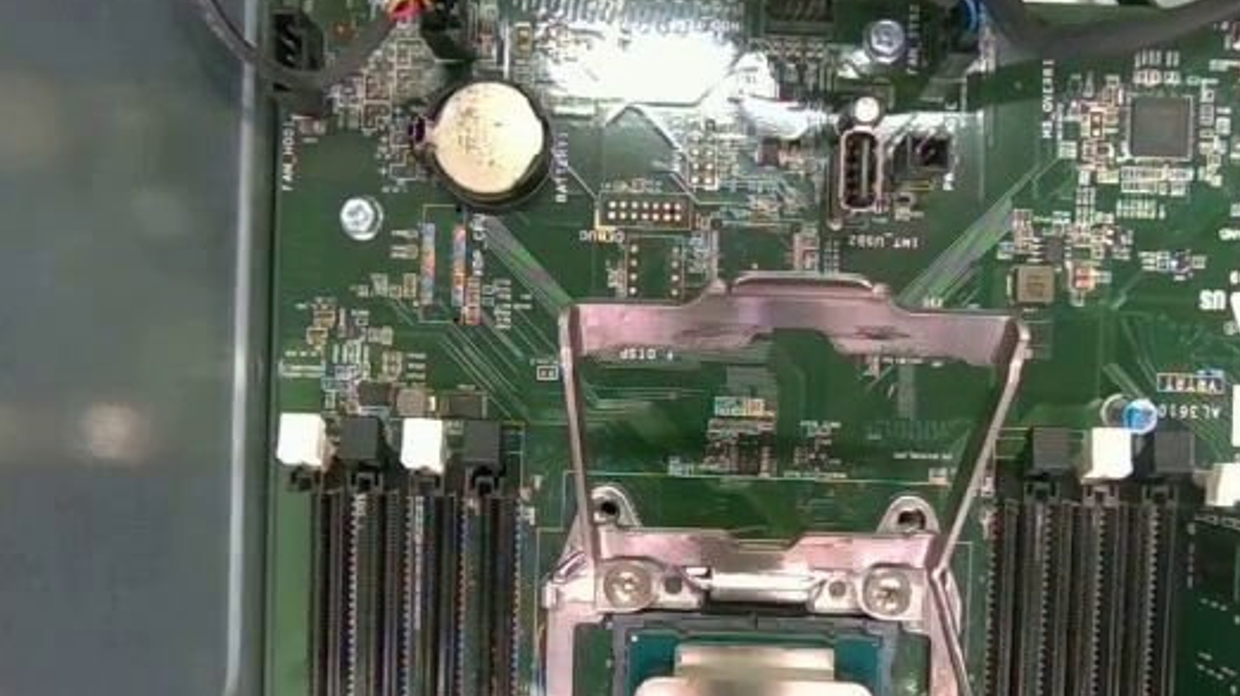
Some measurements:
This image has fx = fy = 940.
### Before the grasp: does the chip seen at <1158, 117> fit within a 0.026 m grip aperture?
Yes.

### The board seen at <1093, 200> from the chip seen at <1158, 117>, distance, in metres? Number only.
0.019

